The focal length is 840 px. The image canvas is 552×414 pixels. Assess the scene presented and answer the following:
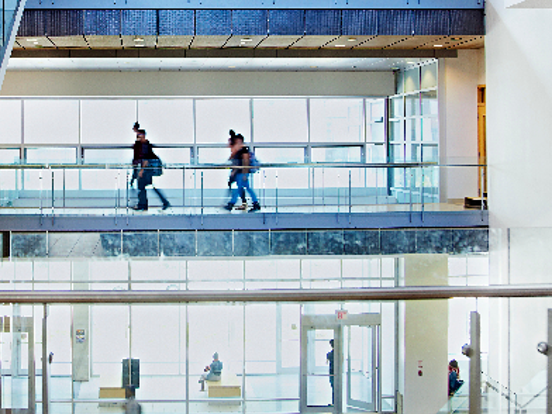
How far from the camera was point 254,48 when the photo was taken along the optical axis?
53.8 ft

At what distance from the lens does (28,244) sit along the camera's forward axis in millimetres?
12967

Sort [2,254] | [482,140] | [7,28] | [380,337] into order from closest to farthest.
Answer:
[380,337]
[7,28]
[2,254]
[482,140]

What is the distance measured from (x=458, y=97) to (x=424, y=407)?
15.6m

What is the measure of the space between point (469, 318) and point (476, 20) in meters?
13.2

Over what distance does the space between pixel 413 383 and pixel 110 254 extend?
1100cm

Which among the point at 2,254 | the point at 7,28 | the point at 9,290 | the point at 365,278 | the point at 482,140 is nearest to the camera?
the point at 9,290

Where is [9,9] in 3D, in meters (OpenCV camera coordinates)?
(-2.58, -1.91, 7.75)

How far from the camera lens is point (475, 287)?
224cm

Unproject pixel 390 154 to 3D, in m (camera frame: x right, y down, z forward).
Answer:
(2.45, -1.19, 18.84)

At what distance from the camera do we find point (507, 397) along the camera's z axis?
2.47 m

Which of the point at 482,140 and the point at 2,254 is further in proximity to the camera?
the point at 482,140

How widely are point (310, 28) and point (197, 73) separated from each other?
20.0 feet

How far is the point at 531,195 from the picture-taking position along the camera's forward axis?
44.5 ft

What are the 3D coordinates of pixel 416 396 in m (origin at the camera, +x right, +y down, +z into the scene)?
(0.34, 0.46, 2.21)

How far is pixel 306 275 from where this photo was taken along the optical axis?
1358cm

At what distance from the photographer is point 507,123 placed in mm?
14445

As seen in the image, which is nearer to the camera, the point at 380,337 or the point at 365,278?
the point at 380,337

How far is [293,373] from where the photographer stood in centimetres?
248

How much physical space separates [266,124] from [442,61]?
5.57 metres

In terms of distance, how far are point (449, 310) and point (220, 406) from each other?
681mm

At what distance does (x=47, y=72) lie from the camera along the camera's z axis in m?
19.3

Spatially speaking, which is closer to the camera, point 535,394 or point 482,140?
point 535,394
